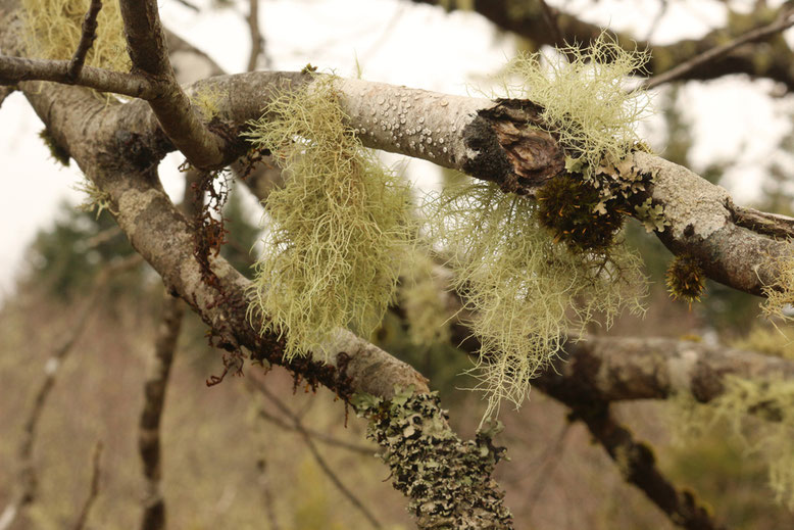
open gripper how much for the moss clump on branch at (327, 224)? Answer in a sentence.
That'd be about 6.7 centimeters.
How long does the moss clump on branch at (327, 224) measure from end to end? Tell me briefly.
Around 12.5 centimeters long.
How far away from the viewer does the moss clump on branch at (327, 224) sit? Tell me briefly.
Estimated at 37.8 centimeters.
